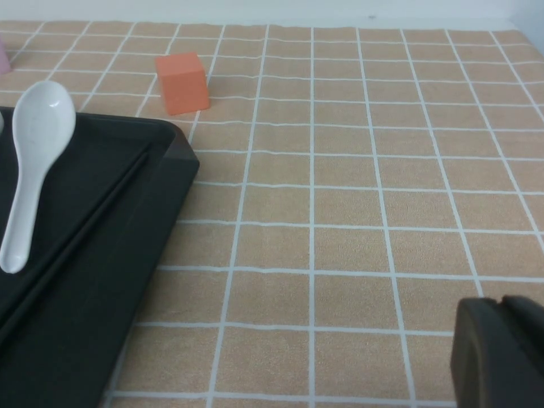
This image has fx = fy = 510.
At what distance from the camera does the spot at pixel <138, 130> appear? Reply in plain English.
The depth is 16.4in.

how far is it the spot at pixel <0, 285> to the spot at pixel <138, 130>
Reply in plain English.
Roughly 6.4in.

What's the straight distance from the spot at pixel <462, 330> over to the spot at pixel <505, 202>? Reply in plain English.
Estimated: 11.7in.

Depth check: which is nearer the camera, the spot at pixel <505, 202> or the spot at pixel <0, 285>? Reply in plain English.
That would be the spot at pixel <0, 285>.

From the camera's point of view, is the spot at pixel <417, 218> or the spot at pixel <462, 330> farther away? Reply in plain English.
Looks like the spot at pixel <417, 218>.

For this image, determine the depth of the spot at pixel <25, 366>. Reply in plain English.
The camera is 10.3in from the spot at pixel <25, 366>.

